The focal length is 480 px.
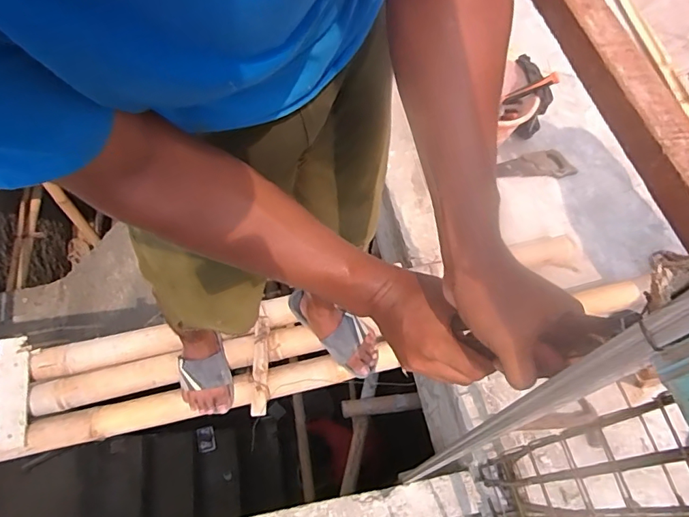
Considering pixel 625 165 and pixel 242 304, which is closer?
pixel 242 304

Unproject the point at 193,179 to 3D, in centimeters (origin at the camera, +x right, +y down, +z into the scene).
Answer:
(-12.1, -6.3, 38.3)

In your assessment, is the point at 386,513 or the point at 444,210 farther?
the point at 386,513

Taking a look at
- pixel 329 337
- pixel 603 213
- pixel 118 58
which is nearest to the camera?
pixel 118 58

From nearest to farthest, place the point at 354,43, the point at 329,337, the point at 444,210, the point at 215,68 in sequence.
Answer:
the point at 215,68, the point at 444,210, the point at 354,43, the point at 329,337

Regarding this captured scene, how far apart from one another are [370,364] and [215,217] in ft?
2.987

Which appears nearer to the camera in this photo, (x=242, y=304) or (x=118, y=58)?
(x=118, y=58)

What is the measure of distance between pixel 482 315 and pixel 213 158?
0.252m

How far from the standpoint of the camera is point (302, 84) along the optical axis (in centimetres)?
51.2

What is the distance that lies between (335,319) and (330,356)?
106 millimetres

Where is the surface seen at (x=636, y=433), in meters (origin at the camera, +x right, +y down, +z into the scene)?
(0.778, 0.467, 1.276)

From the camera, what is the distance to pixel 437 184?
38.0cm

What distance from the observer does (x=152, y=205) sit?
0.368 metres

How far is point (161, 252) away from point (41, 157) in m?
0.362

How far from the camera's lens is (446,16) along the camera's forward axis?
34.4cm

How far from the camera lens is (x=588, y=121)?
1.794m

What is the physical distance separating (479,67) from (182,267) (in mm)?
486

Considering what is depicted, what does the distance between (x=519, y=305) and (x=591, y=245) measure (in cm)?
144.1

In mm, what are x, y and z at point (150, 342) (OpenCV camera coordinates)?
(-516, 222, 1267)

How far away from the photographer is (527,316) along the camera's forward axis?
344 mm

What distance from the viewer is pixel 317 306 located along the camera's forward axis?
1.175m

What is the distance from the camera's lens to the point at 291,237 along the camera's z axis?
0.431m

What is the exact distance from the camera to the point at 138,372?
123.4cm
